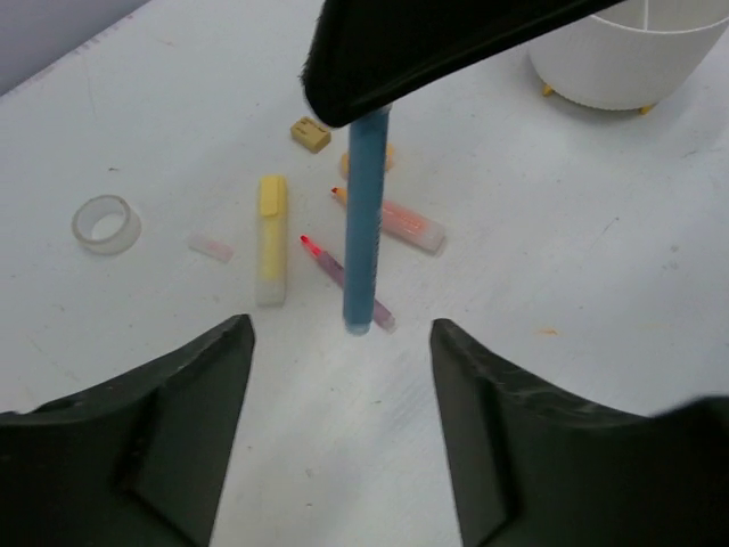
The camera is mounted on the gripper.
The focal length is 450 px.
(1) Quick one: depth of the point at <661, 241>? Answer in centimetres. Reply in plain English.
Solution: The depth of the point at <661, 241> is 35.8 centimetres.
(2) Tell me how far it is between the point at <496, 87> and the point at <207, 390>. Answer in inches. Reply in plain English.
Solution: From the point at <496, 87> to the point at <207, 390> it is 17.0 inches.
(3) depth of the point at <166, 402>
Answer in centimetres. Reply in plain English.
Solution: The camera is separated from the point at <166, 402> by 8.6 centimetres.
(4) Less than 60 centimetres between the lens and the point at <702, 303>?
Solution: yes
